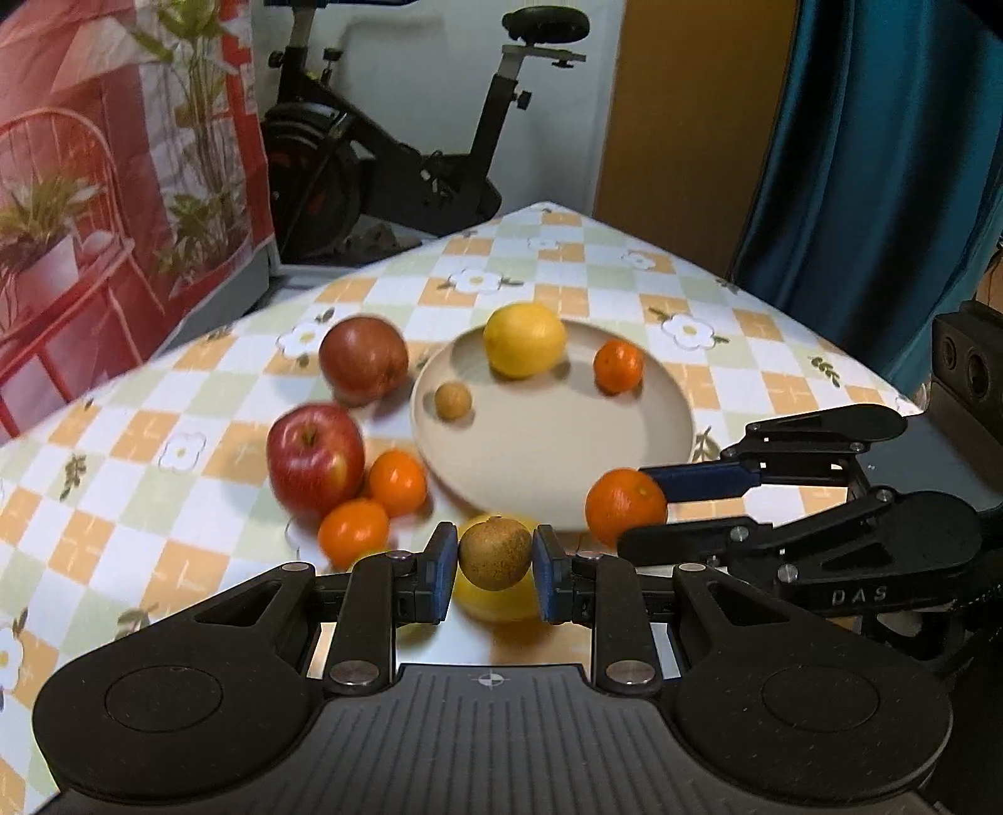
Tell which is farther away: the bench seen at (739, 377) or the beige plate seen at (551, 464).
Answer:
The bench.
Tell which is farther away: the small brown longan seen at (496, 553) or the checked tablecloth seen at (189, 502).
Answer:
The checked tablecloth.
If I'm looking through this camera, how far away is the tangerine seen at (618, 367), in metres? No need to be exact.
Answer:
~0.33 m.
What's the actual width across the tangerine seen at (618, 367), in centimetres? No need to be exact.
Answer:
~4 cm.
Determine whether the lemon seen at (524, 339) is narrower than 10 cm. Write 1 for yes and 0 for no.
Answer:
1
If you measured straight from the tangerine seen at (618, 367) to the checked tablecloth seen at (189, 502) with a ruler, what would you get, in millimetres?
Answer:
~321 mm.
